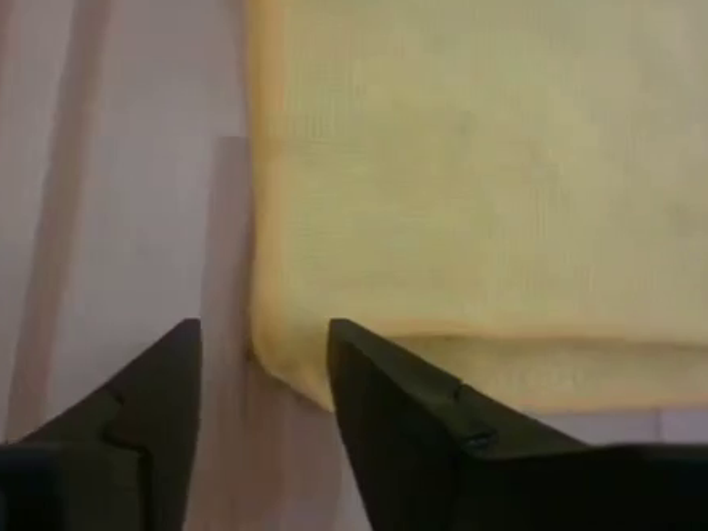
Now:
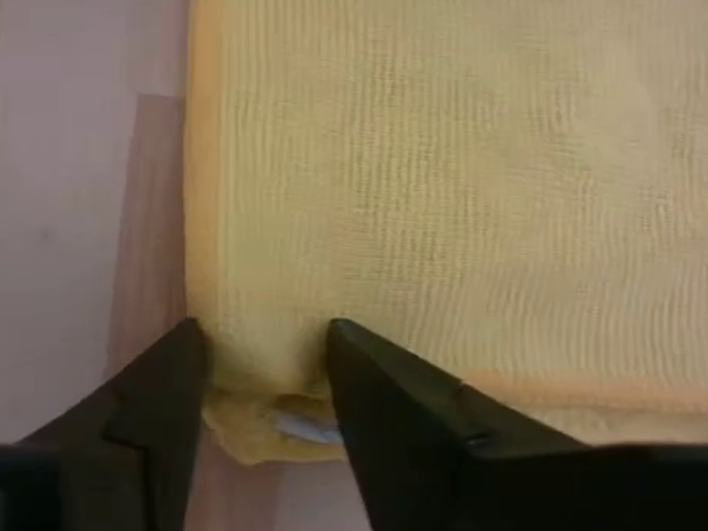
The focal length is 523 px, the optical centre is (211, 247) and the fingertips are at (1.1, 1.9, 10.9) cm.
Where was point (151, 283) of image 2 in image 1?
[233, 284]
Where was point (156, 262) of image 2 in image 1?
[238, 264]
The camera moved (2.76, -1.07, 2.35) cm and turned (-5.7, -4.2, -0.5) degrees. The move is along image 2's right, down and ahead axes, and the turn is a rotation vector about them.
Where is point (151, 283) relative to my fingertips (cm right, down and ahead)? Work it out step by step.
In image 1: (233, 284)
Lens distortion: small
Without the rotation = (233, 284) rotated by (5.7, 4.2, 0.5) degrees = (271, 232)
Disparity in x = 271 − 151 = 120 px
Pixels from centre = 271 − 211 = 60 px
Depth = (focal length × move right − pixels from centre × move ahead) ÷ disparity = (523 × 2.76 − 60 × 2.35) ÷ 120 = (1443.48 − 141) ÷ 120 = 1302.48 ÷ 120 = 10.9 cm
Right of the camera = (x − centre x) × depth ÷ focal length = (151 − 211) × 10.9 ÷ 523 = -1.3 cm
Down from the camera = (y − centre y) × depth ÷ focal length = (283 − 247) × 10.9 ÷ 523 = 0.8 cm
Offset = (right, down, depth) − fingertips = (-1.3, 0.8, 10.9) − (1.1, 1.9, 10.9) = (-2.4, -1.1, 0.0) cm
Between the fingers? maybe
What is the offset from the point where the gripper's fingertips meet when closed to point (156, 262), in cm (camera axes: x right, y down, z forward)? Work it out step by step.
In image 1: (238, 264)
Lens distortion: small
Without the rotation = (238, 264) rotated by (5.7, 4.2, 0.5) degrees = (277, 212)
Disparity in x = 277 − 156 = 121 px
Pixels from centre = 277 − 211 = 66 px
Depth = (focal length × move right − pixels from centre × move ahead) ÷ disparity = (523 × 2.76 − 66 × 2.35) ÷ 121 = (1443.48 − 155.1) ÷ 121 = 1288.38 ÷ 121 = 10.6 cm
Right of the camera = (x − centre x) × depth ÷ focal length = (156 − 211) × 10.6 ÷ 523 = -1.1 cm
Down from the camera = (y − centre y) × depth ÷ focal length = (262 − 247) × 10.6 ÷ 523 = 0.3 cm
Offset = (right, down, depth) − fingertips = (-1.1, 0.3, 10.6) − (1.1, 1.9, 10.9) = (-2.2, -1.6, -0.3) cm
Between the fingers? maybe
